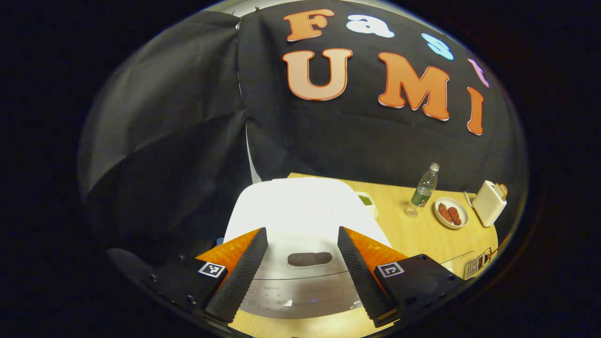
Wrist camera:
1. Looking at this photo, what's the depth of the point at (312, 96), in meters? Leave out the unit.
0.592
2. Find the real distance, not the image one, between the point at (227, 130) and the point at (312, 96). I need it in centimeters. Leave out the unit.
46.3
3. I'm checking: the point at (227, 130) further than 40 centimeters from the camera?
Yes.
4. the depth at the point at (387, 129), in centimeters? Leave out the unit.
55.3
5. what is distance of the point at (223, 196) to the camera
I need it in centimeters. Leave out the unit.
72.4
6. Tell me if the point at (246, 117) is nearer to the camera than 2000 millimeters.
Yes.
